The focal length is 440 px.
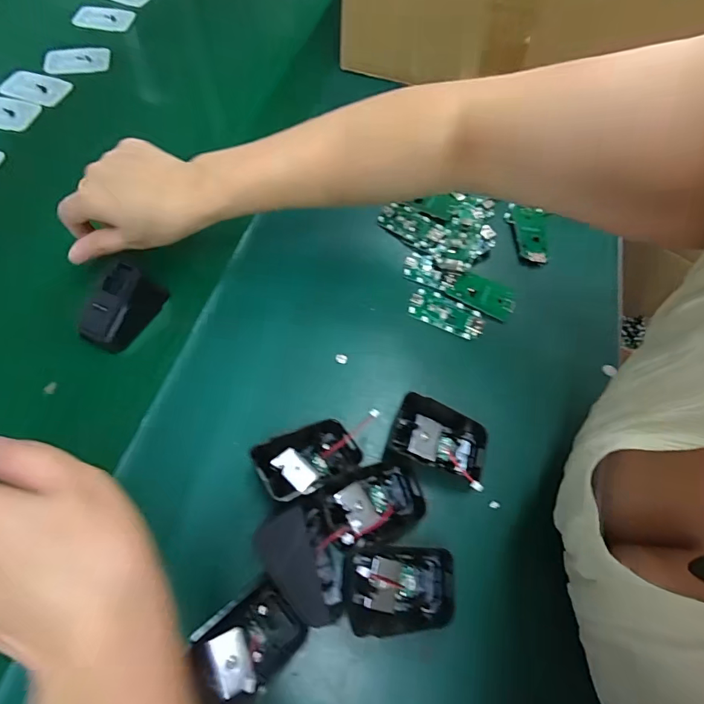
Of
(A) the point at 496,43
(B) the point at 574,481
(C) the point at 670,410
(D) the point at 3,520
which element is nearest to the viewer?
(D) the point at 3,520

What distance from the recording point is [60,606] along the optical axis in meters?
0.157

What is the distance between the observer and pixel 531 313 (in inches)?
15.83

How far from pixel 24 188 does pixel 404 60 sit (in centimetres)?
43.6

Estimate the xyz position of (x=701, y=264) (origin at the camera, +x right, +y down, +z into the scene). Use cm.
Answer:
(17.3, -4.4, 21.0)

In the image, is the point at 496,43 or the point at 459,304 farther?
the point at 496,43

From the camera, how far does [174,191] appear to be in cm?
30.7

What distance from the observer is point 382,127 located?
0.932ft

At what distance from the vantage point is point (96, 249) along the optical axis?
0.343 metres

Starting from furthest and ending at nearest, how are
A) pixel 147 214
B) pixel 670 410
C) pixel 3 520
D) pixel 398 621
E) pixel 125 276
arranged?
pixel 125 276 → pixel 147 214 → pixel 398 621 → pixel 670 410 → pixel 3 520

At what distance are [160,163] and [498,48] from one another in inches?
14.76

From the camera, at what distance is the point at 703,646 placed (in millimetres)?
153

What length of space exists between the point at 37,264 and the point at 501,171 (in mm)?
474

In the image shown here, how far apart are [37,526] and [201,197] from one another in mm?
223

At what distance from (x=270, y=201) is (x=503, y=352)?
0.246 metres

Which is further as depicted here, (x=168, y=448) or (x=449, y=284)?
(x=449, y=284)

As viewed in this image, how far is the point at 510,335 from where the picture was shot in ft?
1.327

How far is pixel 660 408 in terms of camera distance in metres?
0.200

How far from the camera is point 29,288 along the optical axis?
1.539 feet

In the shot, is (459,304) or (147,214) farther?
(459,304)

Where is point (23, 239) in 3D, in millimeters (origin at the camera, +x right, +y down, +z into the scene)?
(-341, -119, 463)

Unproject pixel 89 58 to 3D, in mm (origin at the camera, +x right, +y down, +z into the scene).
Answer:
(-311, -349, 515)

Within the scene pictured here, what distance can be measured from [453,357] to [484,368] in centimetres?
3.0
